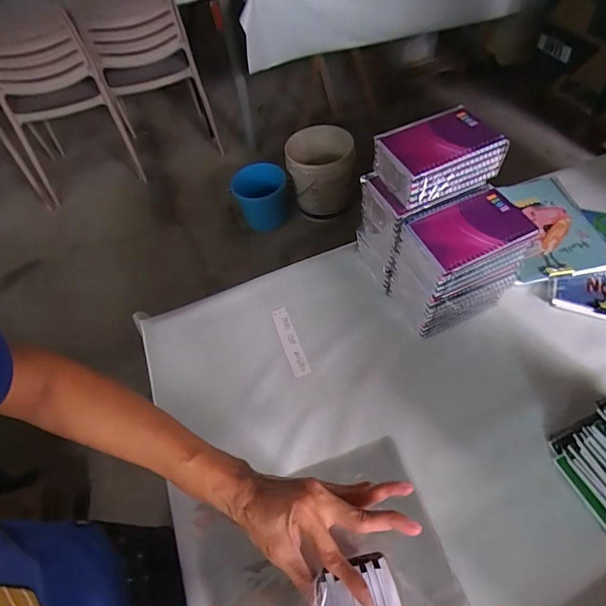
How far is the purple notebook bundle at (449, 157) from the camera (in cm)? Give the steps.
Opposite edges: (380, 179), (503, 134)
Physical size ≈ 16.6 cm
Apparent size = √((503 - 380)² + (179 - 134)²) = 131 px
Focal length ≈ 420 px
Depth = focal length × physical size / apparent size = 420 × 16.6 / 131 = 53.2 cm
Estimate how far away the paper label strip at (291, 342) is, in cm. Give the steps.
Opposite edges: (276, 310), (303, 375)
Physical size ≈ 10.6 cm
Apparent size = √((303 - 276)² + (375 - 310)²) = 70 px
Depth = focal length × physical size / apparent size = 420 × 10.6 / 70 = 63.6 cm
